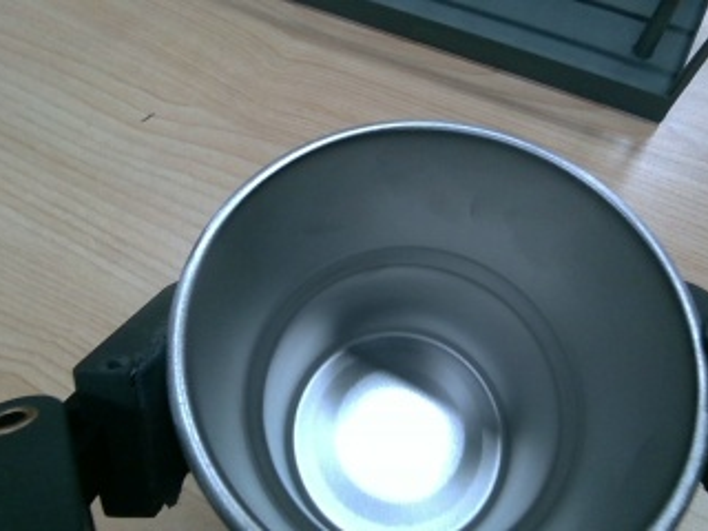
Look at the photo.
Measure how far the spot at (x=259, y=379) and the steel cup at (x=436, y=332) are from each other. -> 4.7 centimeters
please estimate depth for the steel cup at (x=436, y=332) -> 11.9 centimeters
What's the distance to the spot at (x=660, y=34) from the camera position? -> 19.1 centimeters
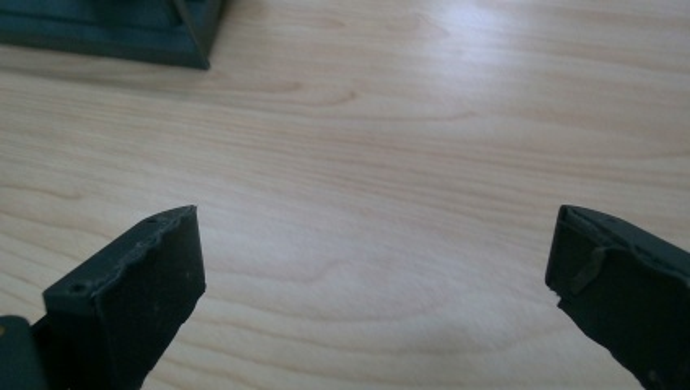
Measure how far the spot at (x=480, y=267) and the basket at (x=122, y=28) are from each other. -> 24.1 centimeters
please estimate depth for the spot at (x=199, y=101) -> 20.3 centimeters
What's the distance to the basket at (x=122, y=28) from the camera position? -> 21.2 centimeters
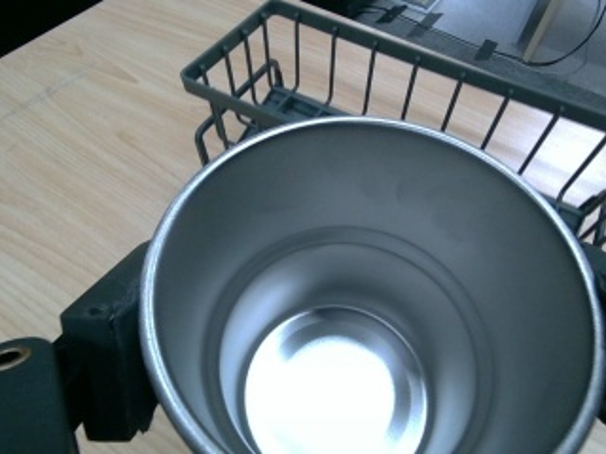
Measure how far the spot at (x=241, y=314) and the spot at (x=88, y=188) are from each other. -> 25.9 centimeters
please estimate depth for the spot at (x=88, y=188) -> 31.1 centimeters
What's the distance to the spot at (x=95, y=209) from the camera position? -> 30.1 centimeters
